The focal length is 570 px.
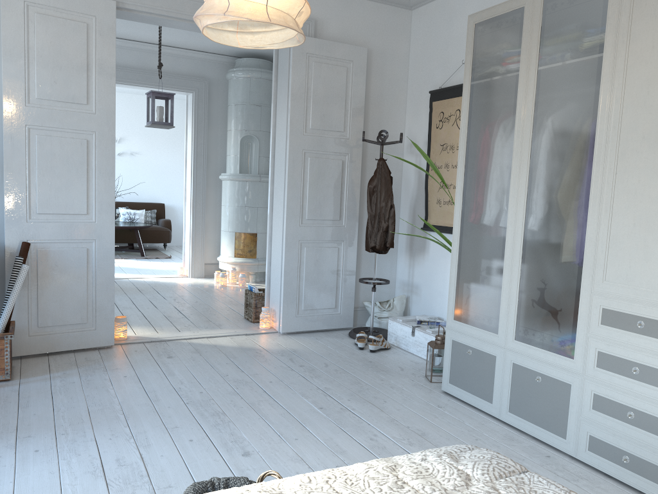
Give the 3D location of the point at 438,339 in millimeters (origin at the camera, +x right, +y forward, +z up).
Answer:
(705, 3666, -530)

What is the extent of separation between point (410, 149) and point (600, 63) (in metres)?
1.78

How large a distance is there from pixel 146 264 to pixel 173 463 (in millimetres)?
6336

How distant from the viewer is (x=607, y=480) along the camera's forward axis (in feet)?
7.91

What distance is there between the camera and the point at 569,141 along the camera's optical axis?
189 inches

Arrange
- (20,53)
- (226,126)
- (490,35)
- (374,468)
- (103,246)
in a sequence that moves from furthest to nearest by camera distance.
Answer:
(226,126) → (490,35) → (103,246) → (20,53) → (374,468)

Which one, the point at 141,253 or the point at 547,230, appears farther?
the point at 141,253

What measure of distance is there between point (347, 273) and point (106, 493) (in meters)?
2.96

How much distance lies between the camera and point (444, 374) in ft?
11.1

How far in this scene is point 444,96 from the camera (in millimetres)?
4469

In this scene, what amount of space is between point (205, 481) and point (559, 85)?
479cm

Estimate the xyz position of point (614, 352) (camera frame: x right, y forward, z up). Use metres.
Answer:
(1.21, 2.41, -0.40)

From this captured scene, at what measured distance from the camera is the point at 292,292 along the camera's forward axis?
15.1ft

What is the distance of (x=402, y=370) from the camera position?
12.5 feet

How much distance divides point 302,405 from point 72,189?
208 centimetres

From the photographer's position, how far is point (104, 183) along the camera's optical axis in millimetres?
3850

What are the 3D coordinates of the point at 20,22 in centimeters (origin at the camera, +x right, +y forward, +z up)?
(-187, 346, 143)

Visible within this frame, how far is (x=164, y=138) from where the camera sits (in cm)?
1083

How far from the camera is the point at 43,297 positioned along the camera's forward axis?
371 centimetres

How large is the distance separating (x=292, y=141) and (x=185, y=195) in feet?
11.2

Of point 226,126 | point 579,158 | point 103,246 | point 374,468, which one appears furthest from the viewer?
point 226,126

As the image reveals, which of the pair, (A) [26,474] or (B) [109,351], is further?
(B) [109,351]

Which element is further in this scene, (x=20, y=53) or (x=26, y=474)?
(x=20, y=53)
